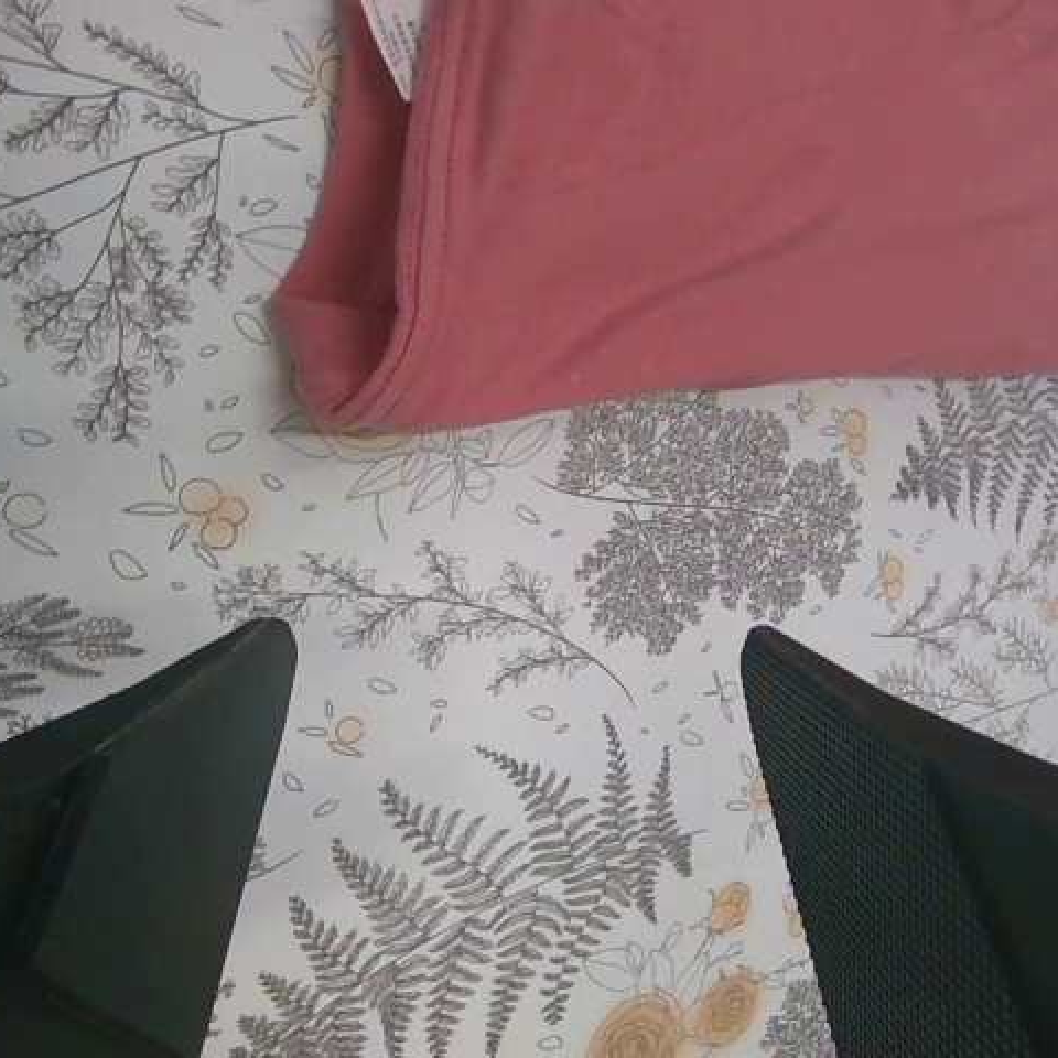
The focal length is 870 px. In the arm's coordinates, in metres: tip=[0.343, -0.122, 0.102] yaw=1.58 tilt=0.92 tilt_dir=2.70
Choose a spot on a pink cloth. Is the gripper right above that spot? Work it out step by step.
Pink cloth: pixel (627, 197)
Where the gripper would land: (347, 582)
Gap right in the picture ~ 0.074 m
Gap up in the picture ~ 0.104 m
Picture right, in the arm's axes = (cos(yaw), sin(yaw)) = (cos(1.58), sin(1.58)) = (-0.009, 1.000)
Picture up, in the arm's axes = (-sin(yaw), cos(yaw)) = (-1.000, -0.009)
Move = gap right * picture right + gap up * picture up = 0.074 * (-0.009, 1.000) + 0.104 * (-1.000, -0.009) = (-0.105, 0.073) m
Target = tip + move = (0.343, -0.122) + (-0.105, 0.073) = (0.238, -0.049) m
Length of the move = sqrt((-0.105)**2 + 0.073**2) = 0.128 m
Lined up (within 0.02 m)? 0.128 >= 0.02, so no
